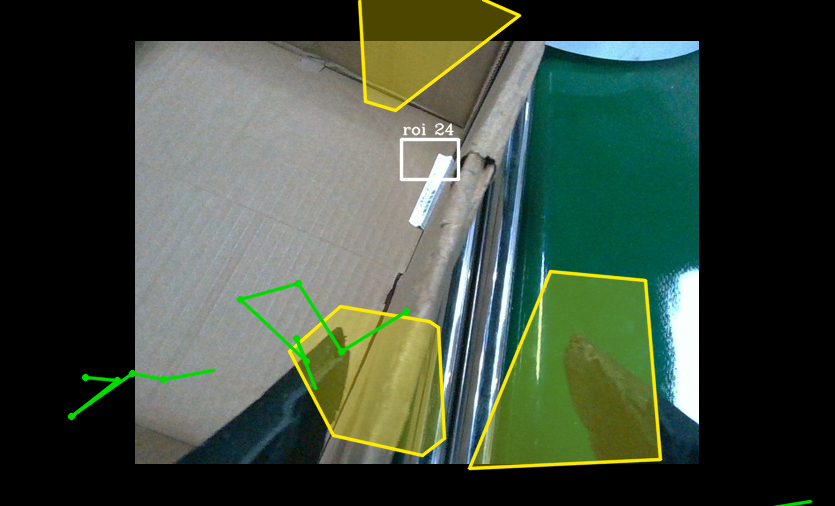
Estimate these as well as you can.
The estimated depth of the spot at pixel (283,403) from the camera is 2.7 inches.
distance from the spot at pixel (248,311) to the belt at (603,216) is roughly 12.4 inches
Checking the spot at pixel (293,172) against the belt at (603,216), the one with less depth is the spot at pixel (293,172).
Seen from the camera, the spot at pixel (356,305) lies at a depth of 10.0 inches.
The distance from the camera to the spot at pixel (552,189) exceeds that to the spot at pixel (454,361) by 2.4 inches.
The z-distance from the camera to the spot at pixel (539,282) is 12.0 inches.
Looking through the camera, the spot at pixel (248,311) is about 9.4 inches away.
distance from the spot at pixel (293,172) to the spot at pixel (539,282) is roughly 8.8 inches
